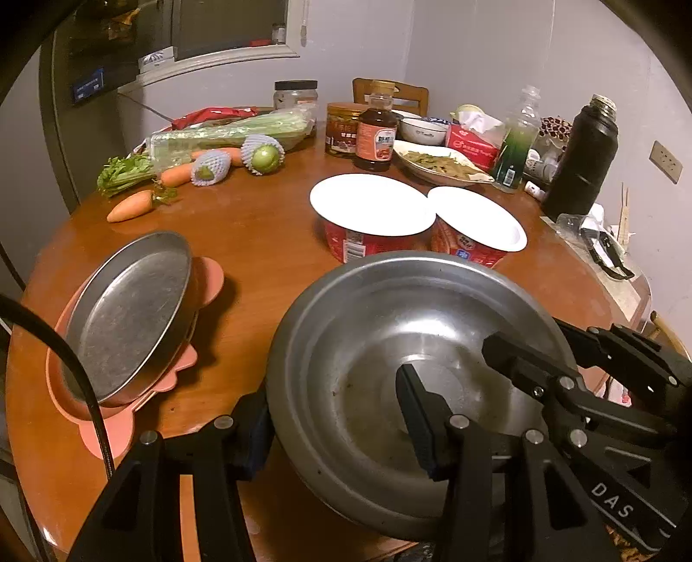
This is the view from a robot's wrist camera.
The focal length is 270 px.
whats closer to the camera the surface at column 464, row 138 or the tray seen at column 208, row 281 The tray seen at column 208, row 281
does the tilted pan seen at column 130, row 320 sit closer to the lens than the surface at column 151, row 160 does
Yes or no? Yes
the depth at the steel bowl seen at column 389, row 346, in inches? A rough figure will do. About 6 inches
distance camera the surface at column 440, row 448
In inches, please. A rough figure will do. About 3 inches
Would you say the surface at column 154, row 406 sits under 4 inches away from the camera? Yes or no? No
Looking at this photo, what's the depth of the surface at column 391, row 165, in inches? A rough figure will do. About 16 inches
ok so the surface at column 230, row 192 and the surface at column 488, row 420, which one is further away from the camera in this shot The surface at column 230, row 192
